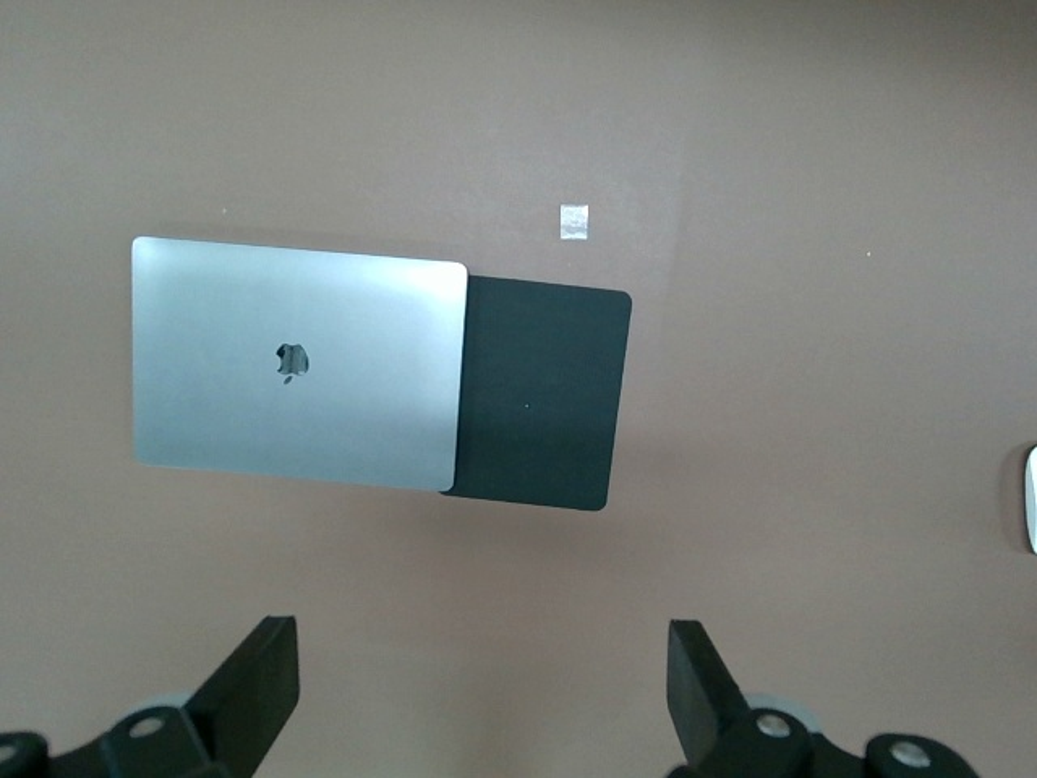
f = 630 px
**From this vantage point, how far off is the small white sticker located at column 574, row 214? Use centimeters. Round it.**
About 56cm.

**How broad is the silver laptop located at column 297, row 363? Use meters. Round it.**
About 0.21m.

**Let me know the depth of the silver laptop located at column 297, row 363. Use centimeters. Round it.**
About 57cm.

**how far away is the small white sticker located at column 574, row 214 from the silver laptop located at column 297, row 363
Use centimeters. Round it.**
About 28cm.

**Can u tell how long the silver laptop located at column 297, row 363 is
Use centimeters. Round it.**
About 30cm.

